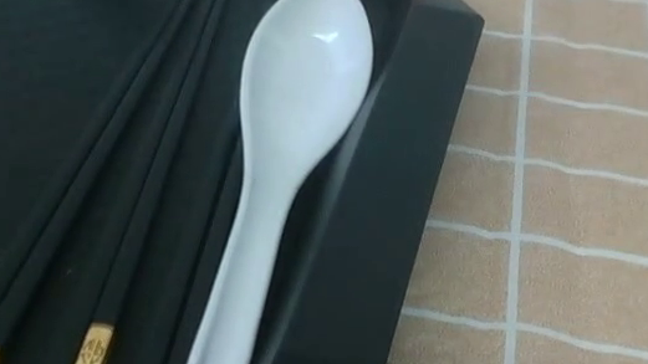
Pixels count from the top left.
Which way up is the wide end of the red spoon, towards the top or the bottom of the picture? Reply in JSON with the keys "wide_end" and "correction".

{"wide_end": "top", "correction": "The spoon is white, not red."}

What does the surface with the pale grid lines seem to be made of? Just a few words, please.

Fabric, like a tablecloth

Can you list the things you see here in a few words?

Spoon, chopsticks, tray, checked cloth

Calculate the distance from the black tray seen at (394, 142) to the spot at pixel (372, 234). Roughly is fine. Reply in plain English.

Straight-line distance, the black tray seen at (394, 142) to the spot at pixel (372, 234): 4 centimeters.

